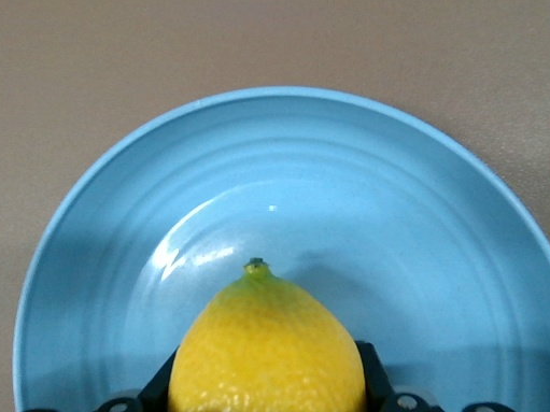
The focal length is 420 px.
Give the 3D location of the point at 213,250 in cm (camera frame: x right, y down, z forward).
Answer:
(-2.4, 1.7, 16.5)

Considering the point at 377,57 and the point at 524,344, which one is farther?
the point at 377,57

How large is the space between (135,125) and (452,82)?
0.128m

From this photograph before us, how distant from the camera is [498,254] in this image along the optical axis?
130mm

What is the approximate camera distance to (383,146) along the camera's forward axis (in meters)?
0.138

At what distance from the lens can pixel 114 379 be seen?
0.559 feet

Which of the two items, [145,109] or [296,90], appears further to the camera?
[145,109]

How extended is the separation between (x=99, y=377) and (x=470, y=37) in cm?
19.3

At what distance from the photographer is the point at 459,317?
140mm

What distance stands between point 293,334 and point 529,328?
3.04 inches

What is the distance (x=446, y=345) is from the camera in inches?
5.58

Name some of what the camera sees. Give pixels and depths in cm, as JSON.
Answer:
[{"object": "blue plate", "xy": [386, 206], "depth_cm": 14.7}, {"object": "lemon", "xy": [268, 379], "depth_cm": 10.6}]

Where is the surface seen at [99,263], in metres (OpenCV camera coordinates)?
(-0.068, 0.022, 0.167)

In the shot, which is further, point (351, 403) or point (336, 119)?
point (336, 119)

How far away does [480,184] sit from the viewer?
126mm

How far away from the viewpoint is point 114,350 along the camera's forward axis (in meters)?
0.171

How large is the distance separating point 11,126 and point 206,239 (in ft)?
0.356

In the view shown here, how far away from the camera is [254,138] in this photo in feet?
0.487
